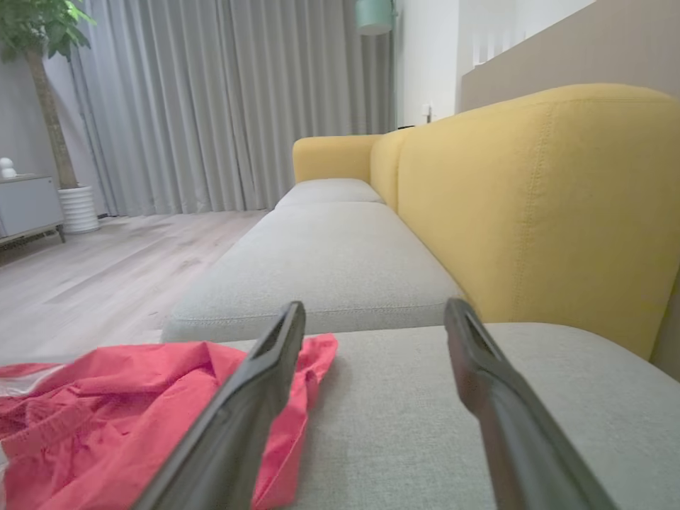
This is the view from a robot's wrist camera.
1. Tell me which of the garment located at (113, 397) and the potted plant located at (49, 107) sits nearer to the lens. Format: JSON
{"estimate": "garment"}
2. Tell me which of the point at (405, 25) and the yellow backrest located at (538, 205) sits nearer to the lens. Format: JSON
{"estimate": "yellow backrest located at (538, 205)"}
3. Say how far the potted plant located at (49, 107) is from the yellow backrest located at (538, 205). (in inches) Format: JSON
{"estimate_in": 141.9}
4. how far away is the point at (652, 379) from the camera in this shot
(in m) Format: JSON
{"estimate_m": 0.321}
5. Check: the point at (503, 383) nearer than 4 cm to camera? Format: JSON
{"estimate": false}
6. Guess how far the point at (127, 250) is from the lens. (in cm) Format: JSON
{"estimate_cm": 239.7}
